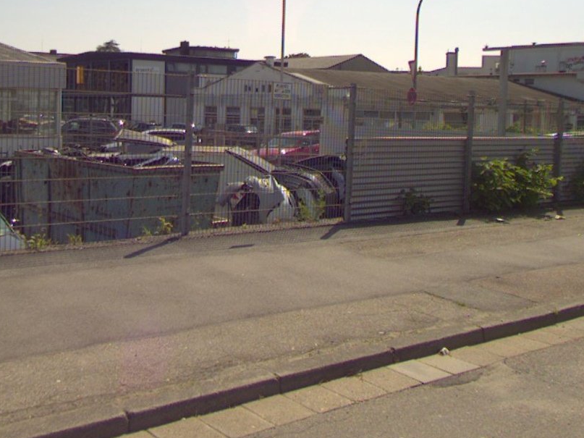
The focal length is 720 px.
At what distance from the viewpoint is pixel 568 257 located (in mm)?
8526

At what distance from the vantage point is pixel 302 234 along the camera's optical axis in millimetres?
8067

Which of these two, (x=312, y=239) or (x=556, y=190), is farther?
(x=556, y=190)

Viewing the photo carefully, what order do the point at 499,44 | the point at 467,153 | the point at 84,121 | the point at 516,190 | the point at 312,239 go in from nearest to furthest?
the point at 312,239 → the point at 467,153 → the point at 516,190 → the point at 499,44 → the point at 84,121

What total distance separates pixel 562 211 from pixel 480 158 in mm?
1596

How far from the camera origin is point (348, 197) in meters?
9.21

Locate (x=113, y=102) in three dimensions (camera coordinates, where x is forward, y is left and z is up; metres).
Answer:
(6.67, 1.71, 1.07)

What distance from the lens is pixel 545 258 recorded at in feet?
27.2

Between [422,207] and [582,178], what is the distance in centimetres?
430

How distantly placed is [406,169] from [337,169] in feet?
4.45

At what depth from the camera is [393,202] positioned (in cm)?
977

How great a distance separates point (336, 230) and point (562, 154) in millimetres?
5809

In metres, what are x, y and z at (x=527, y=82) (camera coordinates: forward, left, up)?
(75.16, -22.77, 13.12)

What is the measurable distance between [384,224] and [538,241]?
69.6 inches

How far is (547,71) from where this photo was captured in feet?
247

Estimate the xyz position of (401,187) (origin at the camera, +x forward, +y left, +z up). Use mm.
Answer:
(9909, -1400, 424)

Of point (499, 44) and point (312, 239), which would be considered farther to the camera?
point (499, 44)

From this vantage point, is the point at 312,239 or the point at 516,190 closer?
the point at 312,239

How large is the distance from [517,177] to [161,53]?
6202 cm

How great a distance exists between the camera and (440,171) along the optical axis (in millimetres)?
10497

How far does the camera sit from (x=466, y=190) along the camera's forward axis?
10.9 m

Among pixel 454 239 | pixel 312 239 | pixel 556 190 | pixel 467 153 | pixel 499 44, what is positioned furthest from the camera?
pixel 499 44

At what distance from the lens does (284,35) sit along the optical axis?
20.9 m
